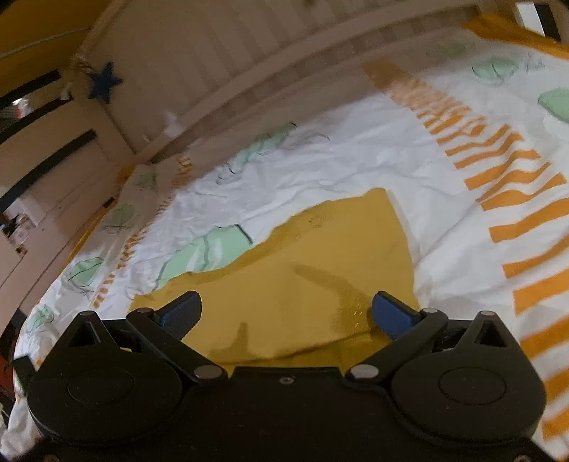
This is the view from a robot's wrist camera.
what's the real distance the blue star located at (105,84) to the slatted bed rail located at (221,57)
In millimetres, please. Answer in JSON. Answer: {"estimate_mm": 702}
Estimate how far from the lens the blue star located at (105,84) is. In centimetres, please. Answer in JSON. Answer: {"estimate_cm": 100.3}
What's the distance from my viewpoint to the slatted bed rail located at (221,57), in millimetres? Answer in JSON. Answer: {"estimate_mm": 918}
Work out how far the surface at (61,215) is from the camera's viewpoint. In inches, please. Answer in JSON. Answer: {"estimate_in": 35.0}
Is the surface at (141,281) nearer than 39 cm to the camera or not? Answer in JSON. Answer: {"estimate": false}
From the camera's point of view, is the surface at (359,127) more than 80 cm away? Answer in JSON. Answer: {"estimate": false}
